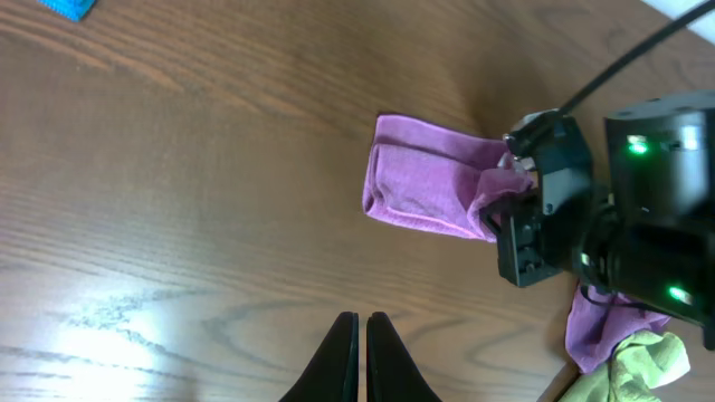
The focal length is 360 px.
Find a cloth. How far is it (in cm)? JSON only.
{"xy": [436, 179], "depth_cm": 42.9}
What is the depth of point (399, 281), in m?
0.421
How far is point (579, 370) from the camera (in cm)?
51.7
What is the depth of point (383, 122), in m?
0.411
